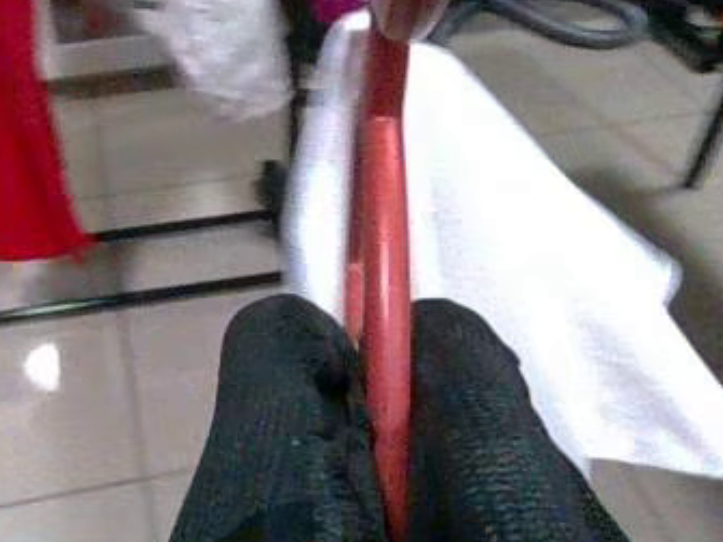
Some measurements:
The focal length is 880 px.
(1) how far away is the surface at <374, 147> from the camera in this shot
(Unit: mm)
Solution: 94 millimeters
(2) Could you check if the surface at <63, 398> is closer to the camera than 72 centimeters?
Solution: No
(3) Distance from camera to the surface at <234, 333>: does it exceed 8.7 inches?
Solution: No
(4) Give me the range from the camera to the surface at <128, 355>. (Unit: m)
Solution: 1.15 meters
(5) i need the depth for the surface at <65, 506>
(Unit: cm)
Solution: 98 centimeters
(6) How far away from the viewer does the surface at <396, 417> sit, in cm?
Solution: 8 centimeters
